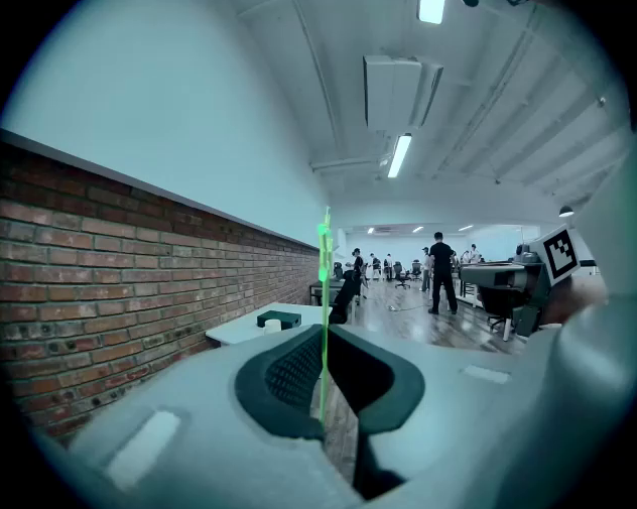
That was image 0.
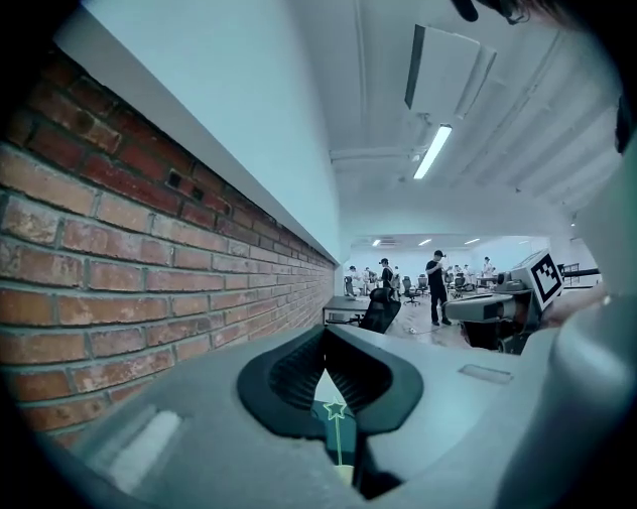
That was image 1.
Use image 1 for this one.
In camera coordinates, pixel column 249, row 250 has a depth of 1.9 ft.
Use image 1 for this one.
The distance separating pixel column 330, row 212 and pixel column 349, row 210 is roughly 5.4 ft.
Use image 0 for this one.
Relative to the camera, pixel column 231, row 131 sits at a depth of 2.3 ft.
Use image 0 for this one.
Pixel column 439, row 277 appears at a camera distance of 8.8 ft.
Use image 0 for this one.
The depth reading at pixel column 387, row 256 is 17.1 ft.
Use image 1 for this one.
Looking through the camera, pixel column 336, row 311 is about 6.4 ft away.
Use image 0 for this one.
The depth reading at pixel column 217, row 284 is 2.8 ft.
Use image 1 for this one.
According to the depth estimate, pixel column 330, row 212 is 5.7 ft from the camera.
